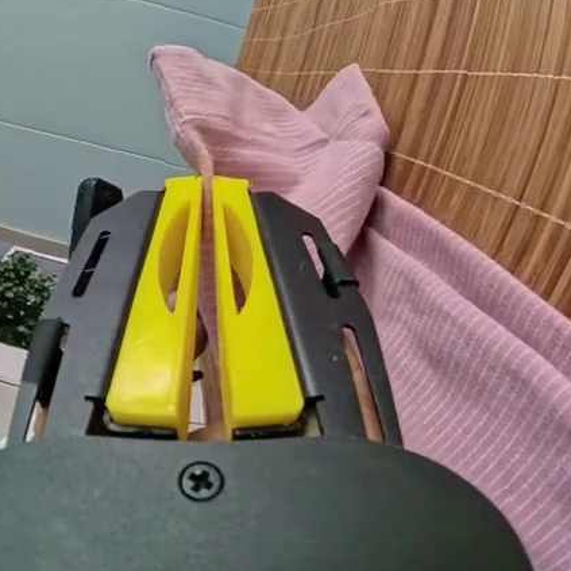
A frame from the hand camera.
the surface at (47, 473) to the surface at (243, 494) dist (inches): 1
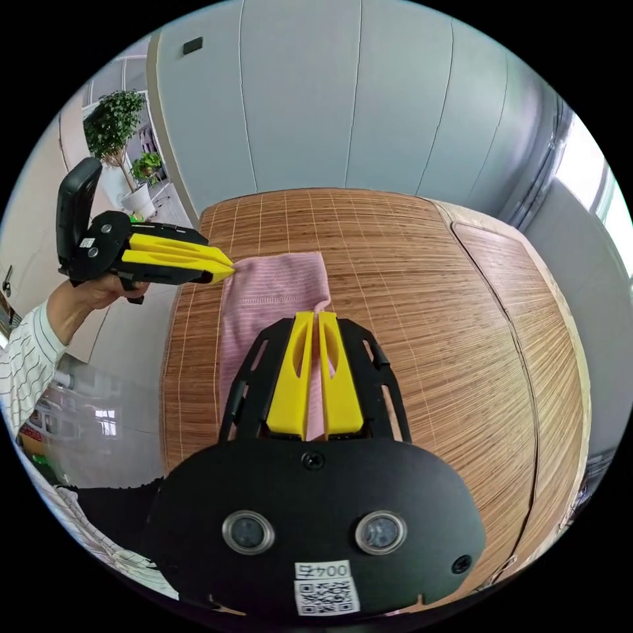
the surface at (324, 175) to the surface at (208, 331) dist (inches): 53
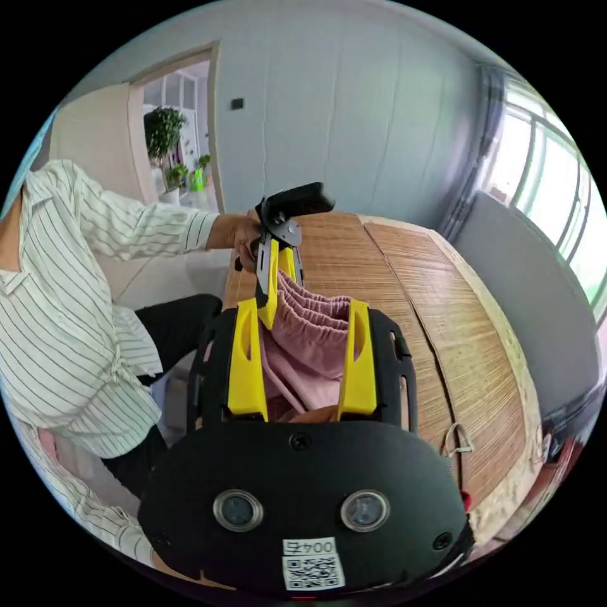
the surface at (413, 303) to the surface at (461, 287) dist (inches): 26
